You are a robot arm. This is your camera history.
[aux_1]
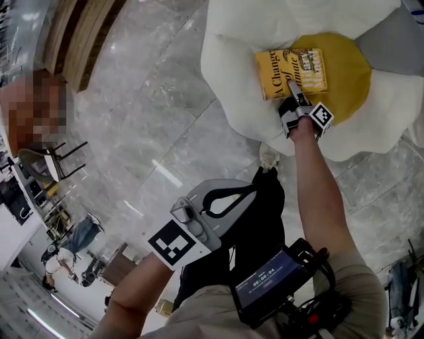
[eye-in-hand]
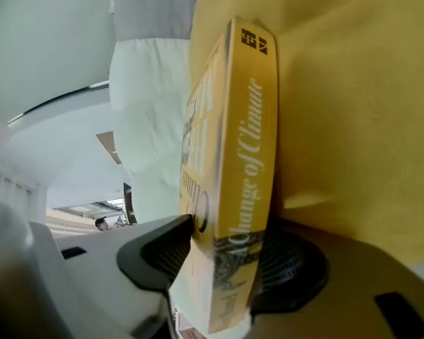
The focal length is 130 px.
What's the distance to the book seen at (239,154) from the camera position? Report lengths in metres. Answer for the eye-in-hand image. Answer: 0.053
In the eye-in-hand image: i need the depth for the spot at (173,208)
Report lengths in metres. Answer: 0.255
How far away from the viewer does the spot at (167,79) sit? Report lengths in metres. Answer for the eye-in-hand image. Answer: 0.267
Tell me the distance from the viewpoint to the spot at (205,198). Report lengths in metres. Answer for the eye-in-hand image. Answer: 0.070
